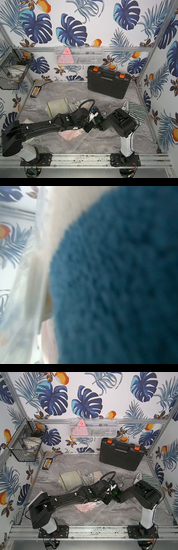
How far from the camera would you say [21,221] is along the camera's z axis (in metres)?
0.623

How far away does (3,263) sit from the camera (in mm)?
567

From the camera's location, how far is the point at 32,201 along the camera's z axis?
550 millimetres

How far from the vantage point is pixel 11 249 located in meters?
0.588

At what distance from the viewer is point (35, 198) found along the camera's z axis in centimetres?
53.4

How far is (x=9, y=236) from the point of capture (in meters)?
0.589

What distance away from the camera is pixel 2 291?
55.1 cm

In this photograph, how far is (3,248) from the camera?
573 mm

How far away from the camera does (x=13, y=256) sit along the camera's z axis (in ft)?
1.936
